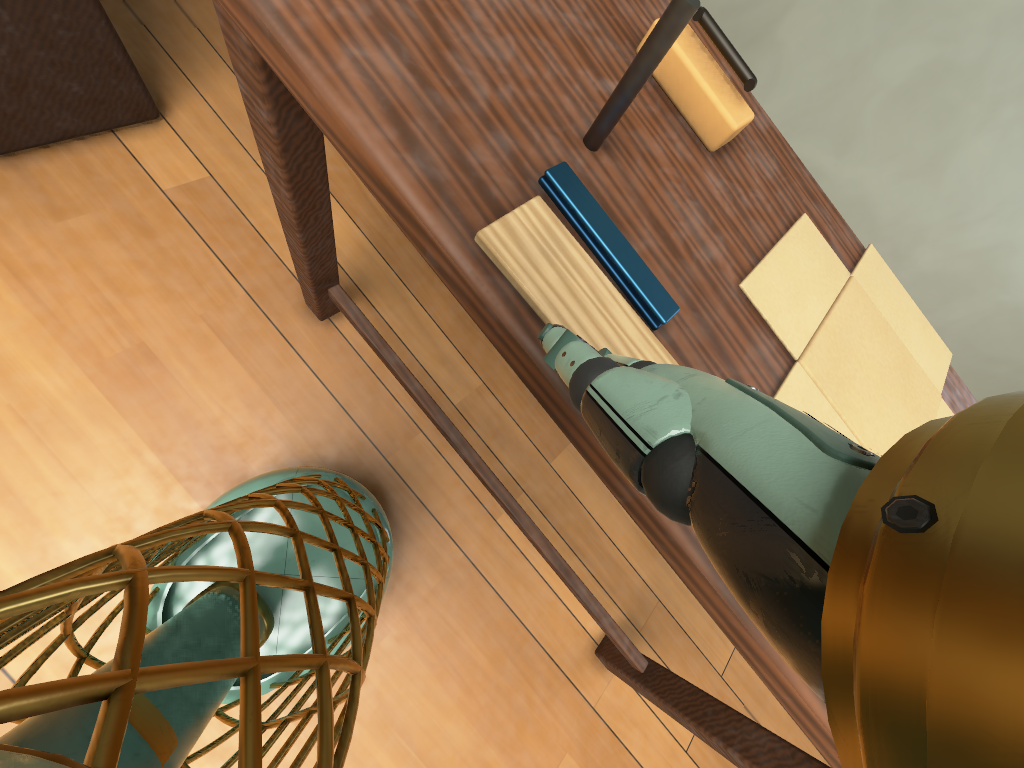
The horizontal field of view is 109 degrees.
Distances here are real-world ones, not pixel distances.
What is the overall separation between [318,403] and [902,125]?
2895mm

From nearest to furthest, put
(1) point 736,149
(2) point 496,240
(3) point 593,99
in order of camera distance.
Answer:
(2) point 496,240
(3) point 593,99
(1) point 736,149

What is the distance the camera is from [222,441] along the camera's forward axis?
0.86 metres

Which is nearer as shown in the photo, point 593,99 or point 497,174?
point 497,174

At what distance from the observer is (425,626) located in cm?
91.9

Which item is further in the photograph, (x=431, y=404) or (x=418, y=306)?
(x=418, y=306)

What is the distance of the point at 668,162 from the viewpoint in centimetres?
42.9

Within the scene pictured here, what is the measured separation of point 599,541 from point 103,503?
1215mm

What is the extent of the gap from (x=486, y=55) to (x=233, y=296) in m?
0.91

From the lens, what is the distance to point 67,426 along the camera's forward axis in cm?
76.7

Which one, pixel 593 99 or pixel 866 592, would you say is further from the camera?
pixel 593 99

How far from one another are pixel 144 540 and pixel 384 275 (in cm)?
97.2

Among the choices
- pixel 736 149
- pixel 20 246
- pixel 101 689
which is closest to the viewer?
pixel 101 689

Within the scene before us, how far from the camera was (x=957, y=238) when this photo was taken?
189.4 centimetres

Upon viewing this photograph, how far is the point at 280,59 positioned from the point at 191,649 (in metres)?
0.62

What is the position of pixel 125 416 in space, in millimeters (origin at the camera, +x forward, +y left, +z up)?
(805, 850, -72)

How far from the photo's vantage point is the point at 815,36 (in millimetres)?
1831

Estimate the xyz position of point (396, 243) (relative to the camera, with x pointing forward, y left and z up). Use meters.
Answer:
(1.146, 0.362, 0.440)

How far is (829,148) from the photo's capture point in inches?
79.78

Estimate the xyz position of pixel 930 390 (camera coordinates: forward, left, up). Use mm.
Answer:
(512, -586, -9)

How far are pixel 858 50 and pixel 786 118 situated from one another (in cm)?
34.7

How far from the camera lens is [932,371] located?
1.749ft

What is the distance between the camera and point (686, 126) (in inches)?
18.20
